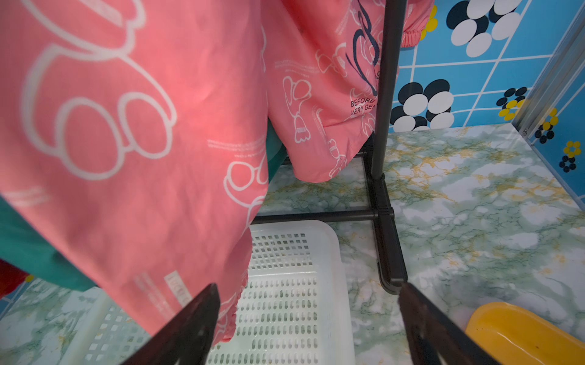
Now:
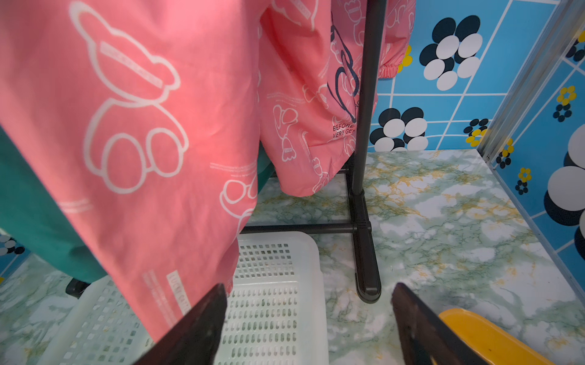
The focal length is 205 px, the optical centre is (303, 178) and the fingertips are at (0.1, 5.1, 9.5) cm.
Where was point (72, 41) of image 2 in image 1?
out of view
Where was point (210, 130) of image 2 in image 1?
[199, 93]
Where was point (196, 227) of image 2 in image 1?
[196, 219]
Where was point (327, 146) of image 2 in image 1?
[344, 126]
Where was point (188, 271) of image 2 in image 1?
[190, 270]
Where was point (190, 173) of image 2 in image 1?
[183, 153]
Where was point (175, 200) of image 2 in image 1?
[168, 188]
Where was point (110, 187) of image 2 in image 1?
[74, 172]
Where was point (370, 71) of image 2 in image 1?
[394, 34]
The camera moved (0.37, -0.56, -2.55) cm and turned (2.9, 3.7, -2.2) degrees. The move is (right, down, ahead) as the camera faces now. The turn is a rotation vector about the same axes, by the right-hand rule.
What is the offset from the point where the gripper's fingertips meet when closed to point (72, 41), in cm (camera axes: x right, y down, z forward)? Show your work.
In image 1: out of view, so can't triangulate
Estimated depth ~ 8.2 cm
Right of the camera ~ -9.3 cm
Down from the camera ~ -5.1 cm
From the fingertips = (right, down, depth) - fingertips = (-9.3, -5.1, 8.2) - (0.1, 5.1, 9.5) = (-9.4, -10.2, -1.3) cm
Between the fingers? no
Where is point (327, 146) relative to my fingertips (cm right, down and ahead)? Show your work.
In image 1: (344, 126)
Lens distortion: small
Without the rotation = (344, 126) rotated by (-2.9, -3.7, 2.2) degrees = (332, 139)
Shift in y = 139 - 146 = -7 px, too small to triangulate
Estimated depth ~ 30.4 cm
Right of the camera ~ 3.5 cm
Down from the camera ~ -4.5 cm
From the fingertips = (right, down, depth) - fingertips = (3.5, -4.5, 30.4) - (0.1, 5.1, 9.5) = (3.4, -9.6, 20.9) cm
Between the fingers? no
